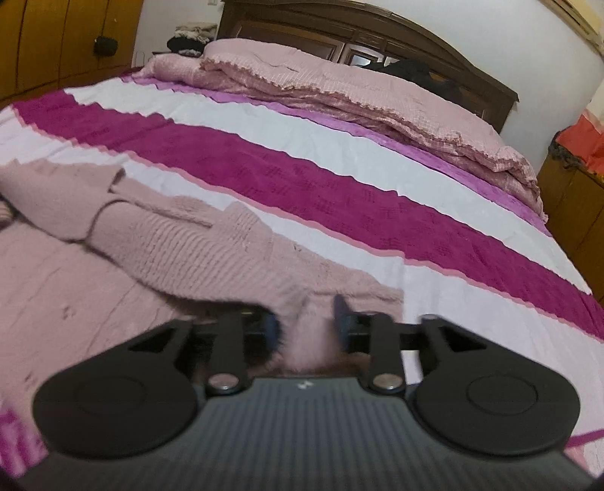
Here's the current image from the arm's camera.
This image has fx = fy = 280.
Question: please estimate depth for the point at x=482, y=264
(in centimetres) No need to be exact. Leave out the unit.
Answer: 35

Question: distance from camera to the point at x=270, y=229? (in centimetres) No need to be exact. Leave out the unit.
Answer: 25

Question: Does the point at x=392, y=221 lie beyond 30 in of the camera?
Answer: no

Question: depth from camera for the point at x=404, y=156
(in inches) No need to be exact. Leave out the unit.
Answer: 27

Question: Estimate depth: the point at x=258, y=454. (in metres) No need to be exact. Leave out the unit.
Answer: 0.04

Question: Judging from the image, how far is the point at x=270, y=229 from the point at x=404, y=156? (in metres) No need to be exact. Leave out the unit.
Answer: 0.55

